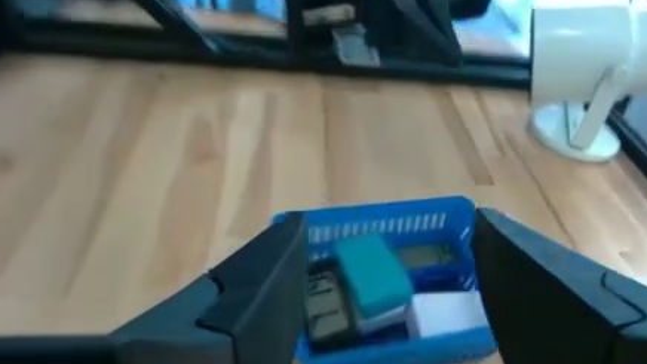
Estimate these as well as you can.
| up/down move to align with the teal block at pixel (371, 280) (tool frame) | 5.2 inches down. |
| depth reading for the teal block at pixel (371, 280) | 12.3 inches. |
